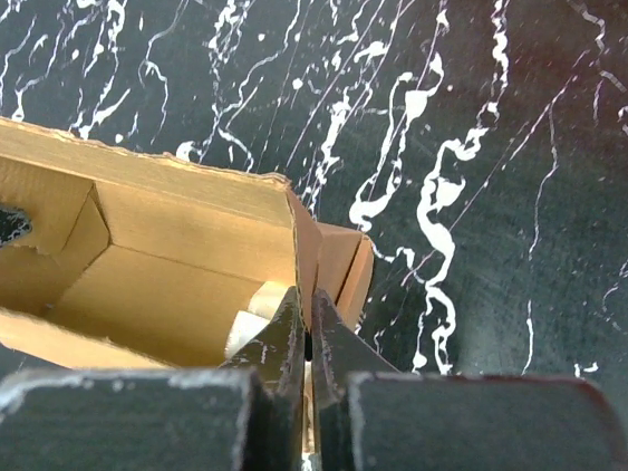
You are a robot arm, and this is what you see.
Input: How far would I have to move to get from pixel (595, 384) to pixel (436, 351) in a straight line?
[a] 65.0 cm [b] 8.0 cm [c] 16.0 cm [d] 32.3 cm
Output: b
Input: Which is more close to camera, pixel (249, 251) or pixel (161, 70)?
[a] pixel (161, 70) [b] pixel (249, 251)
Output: b
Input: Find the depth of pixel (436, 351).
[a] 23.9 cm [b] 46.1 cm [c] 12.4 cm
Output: a
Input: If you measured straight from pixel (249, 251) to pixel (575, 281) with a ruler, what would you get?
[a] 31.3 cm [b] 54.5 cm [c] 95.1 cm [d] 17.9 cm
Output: d
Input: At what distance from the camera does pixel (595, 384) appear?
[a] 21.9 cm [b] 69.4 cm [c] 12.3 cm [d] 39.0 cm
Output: a
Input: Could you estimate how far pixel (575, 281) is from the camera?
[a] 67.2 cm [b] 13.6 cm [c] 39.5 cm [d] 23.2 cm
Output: d
